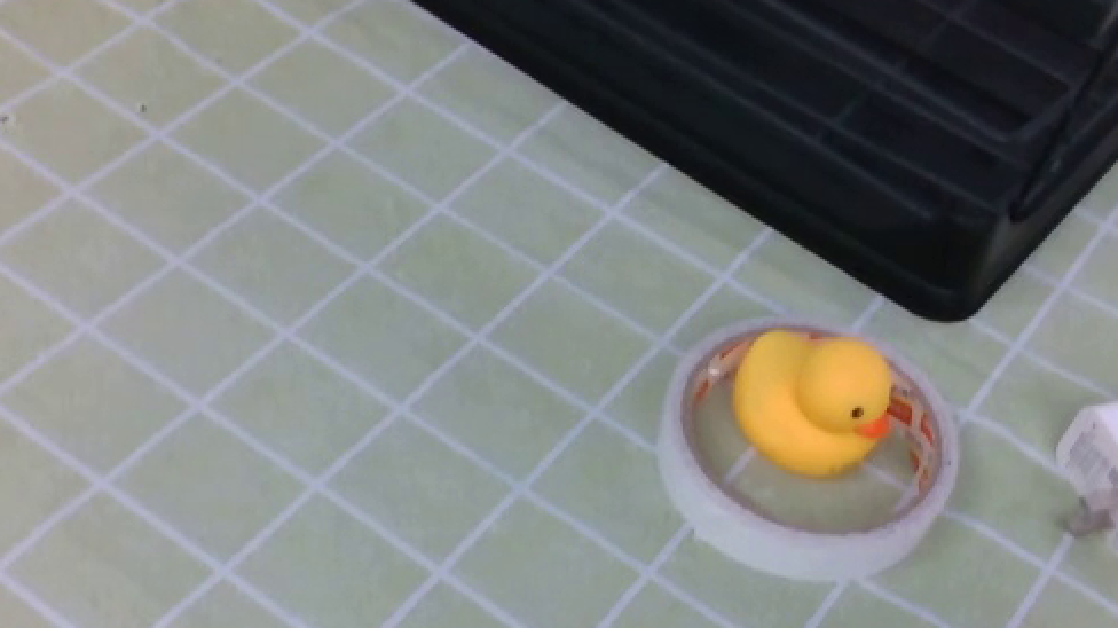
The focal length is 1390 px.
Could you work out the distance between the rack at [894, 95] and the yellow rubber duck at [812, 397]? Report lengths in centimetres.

14.4

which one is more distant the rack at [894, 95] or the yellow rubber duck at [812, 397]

rack

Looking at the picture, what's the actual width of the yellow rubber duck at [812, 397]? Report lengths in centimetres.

4.4

